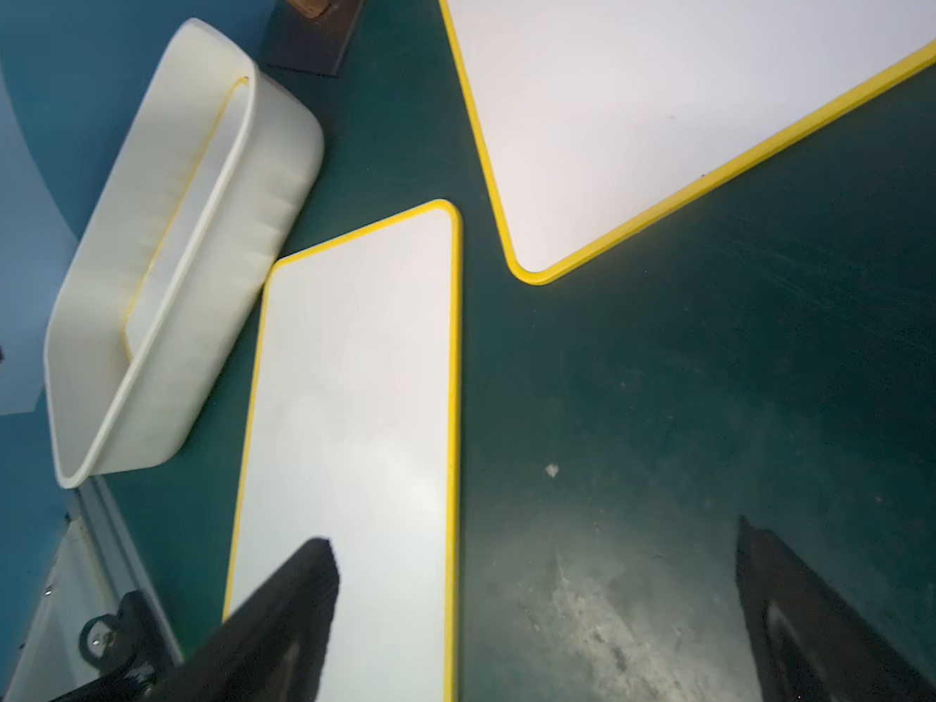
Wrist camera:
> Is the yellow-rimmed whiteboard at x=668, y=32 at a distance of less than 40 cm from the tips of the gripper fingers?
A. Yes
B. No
A
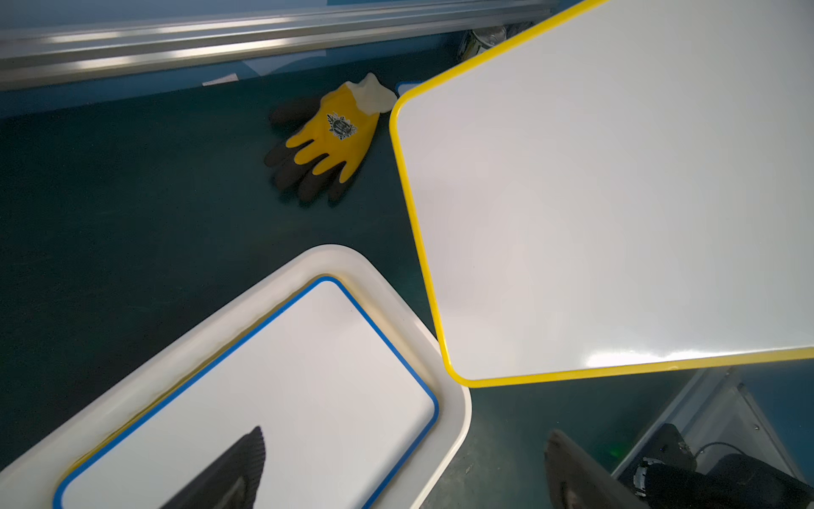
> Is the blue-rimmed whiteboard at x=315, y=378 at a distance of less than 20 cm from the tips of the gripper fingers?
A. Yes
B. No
B
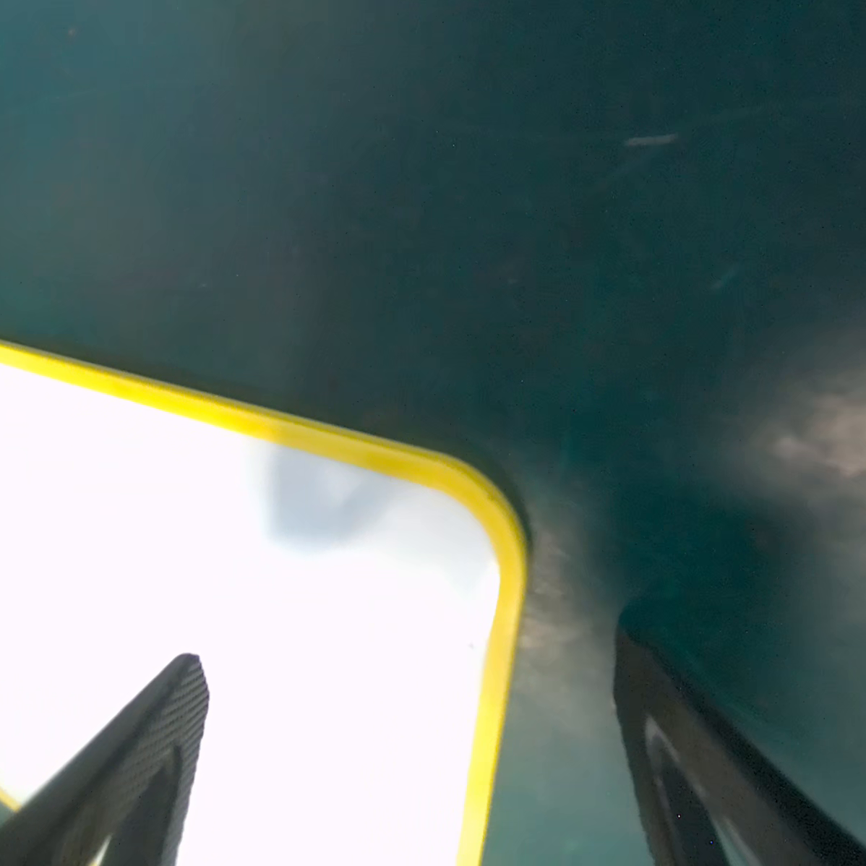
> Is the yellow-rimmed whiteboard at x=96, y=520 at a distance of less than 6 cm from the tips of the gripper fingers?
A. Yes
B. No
B
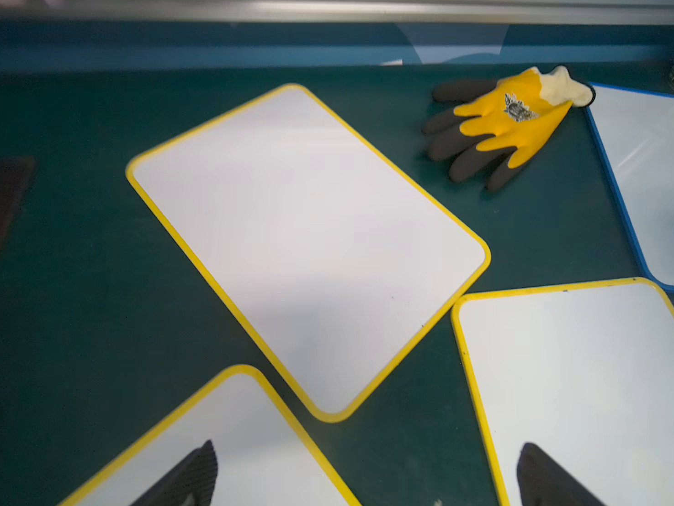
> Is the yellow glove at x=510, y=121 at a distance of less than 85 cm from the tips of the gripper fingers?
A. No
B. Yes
B
